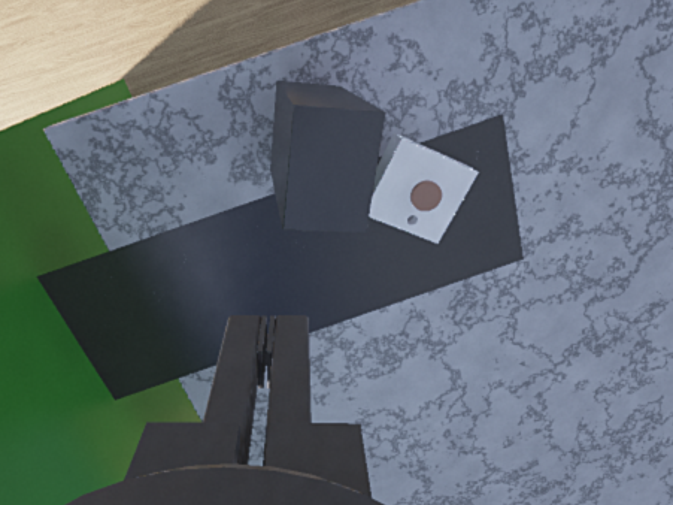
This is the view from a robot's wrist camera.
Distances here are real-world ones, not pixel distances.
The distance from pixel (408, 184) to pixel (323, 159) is 22.9 cm.
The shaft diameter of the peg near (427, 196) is 4.0 cm.
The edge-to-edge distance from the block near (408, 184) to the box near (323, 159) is 5.5 cm.
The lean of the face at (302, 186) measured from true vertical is 90°.
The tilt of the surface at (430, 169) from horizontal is 0°.
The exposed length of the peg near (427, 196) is 0.7 cm.
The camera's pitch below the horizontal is 62°.
